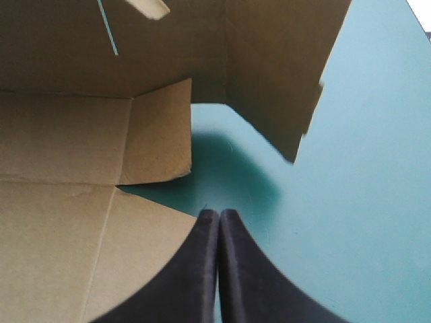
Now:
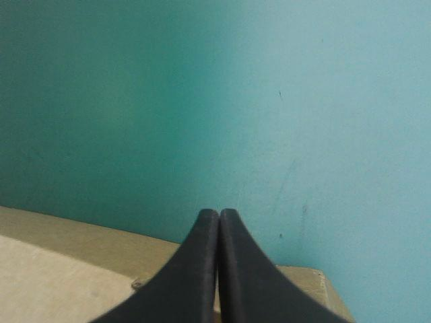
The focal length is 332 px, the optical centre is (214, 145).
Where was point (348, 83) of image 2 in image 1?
out of view
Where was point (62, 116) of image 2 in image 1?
out of view
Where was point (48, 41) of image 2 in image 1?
out of view
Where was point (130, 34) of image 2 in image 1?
out of view
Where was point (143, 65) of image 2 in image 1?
out of view
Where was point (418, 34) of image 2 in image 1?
out of view
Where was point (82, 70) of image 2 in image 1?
out of view
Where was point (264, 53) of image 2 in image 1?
out of view
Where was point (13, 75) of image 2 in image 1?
out of view
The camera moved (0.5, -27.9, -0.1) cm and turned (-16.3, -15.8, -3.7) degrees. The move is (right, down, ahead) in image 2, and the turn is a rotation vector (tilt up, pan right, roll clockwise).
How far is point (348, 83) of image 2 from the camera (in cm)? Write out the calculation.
In image 1: out of view, so can't triangulate
Depth by eye ~ 39.4 cm
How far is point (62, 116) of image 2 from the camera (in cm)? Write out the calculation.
In image 1: out of view, so can't triangulate
Depth by eye ~ 46.8 cm
